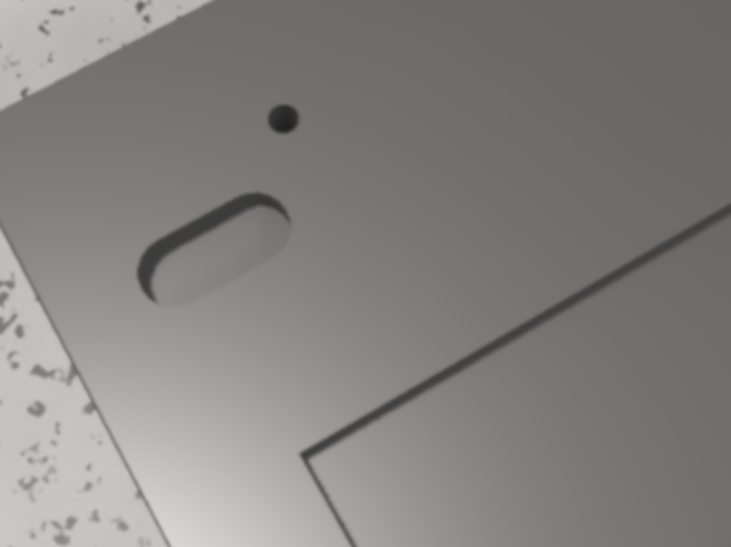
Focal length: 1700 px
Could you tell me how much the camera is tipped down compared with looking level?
74°

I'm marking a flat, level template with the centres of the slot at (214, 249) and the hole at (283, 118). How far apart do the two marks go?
1.0 inches

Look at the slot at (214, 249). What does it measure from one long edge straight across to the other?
0.5 inches

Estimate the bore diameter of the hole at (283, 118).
0.2 inches

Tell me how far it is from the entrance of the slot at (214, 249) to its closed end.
0.3 inches

